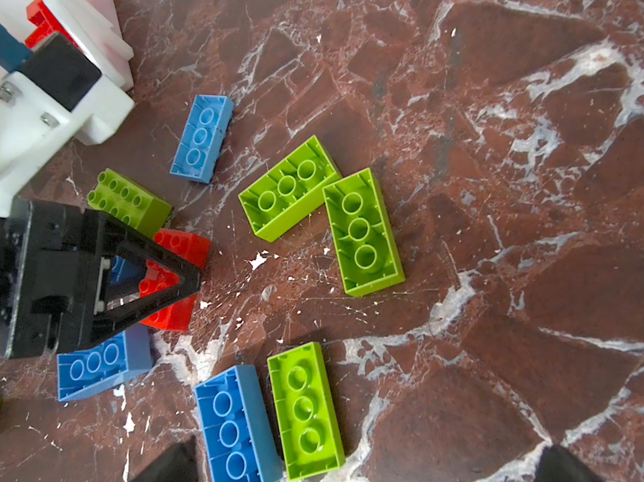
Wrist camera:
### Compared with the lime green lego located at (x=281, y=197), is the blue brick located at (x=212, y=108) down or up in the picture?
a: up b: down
a: up

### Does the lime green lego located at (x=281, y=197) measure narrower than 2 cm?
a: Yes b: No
b: No

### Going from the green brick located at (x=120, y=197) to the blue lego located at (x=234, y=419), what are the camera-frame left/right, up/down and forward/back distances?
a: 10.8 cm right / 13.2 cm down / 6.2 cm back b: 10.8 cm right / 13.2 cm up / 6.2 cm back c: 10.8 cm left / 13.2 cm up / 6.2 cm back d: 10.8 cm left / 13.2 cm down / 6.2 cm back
a: 10.8 cm right / 13.2 cm down / 6.2 cm back

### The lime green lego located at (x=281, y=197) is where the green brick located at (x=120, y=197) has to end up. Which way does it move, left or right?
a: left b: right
b: right

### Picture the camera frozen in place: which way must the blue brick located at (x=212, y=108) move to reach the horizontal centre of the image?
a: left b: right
b: right

